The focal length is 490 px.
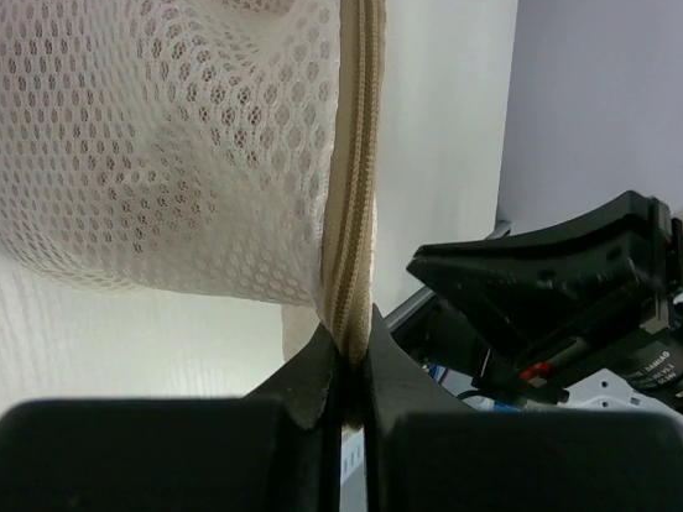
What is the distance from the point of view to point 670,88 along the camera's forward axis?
581 mm

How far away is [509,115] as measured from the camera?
694mm

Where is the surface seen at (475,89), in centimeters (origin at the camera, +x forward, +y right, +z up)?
(53.7, 15.1, 18.7)

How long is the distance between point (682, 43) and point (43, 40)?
0.679 m

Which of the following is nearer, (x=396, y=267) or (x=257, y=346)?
(x=257, y=346)

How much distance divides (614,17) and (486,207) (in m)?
0.279

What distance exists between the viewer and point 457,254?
268 millimetres

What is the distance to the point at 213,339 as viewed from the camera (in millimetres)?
285

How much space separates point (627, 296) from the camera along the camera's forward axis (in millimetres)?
207

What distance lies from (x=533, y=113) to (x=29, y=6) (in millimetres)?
667

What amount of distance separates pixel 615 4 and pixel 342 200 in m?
0.661

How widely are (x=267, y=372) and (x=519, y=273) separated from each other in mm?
183

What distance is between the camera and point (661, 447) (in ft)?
0.104

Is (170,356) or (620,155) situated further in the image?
(620,155)

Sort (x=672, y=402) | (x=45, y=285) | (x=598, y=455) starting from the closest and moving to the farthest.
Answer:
(x=598, y=455) → (x=45, y=285) → (x=672, y=402)

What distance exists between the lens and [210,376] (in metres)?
0.291

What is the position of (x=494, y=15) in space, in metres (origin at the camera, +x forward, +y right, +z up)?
(0.540, 0.174, 0.274)

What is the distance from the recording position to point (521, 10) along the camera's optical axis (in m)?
0.635

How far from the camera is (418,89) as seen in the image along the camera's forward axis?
1.407ft

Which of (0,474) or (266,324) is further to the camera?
(266,324)

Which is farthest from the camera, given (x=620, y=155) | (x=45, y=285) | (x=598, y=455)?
(x=620, y=155)

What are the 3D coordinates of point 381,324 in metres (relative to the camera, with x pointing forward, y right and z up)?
(0.126, 0.010, -0.018)

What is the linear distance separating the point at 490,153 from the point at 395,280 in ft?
0.851
